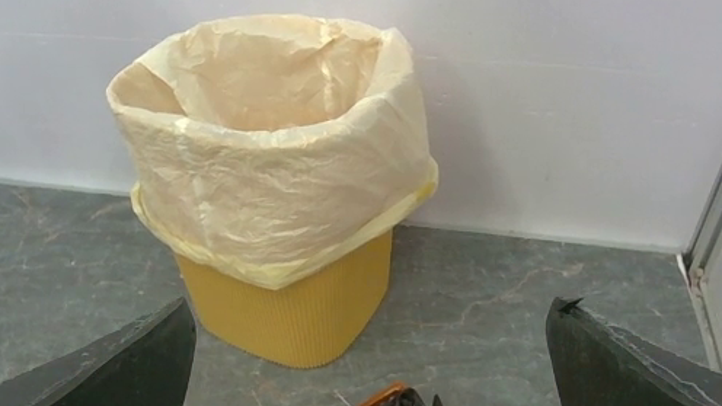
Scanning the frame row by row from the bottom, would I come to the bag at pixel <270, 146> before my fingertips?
No.

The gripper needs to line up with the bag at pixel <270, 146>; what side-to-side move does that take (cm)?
Looks like 7.9 centimeters left.

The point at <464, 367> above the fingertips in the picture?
No.

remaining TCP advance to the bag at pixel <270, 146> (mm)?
About 279 millimeters along the axis.

